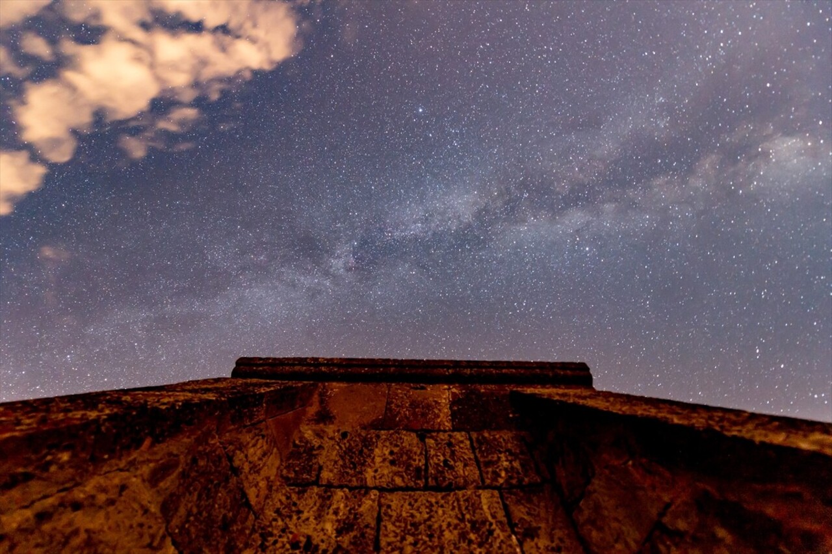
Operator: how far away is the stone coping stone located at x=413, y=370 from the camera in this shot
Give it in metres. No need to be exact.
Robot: 2.4 m
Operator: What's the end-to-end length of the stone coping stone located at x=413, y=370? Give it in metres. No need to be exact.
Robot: 2.0 m
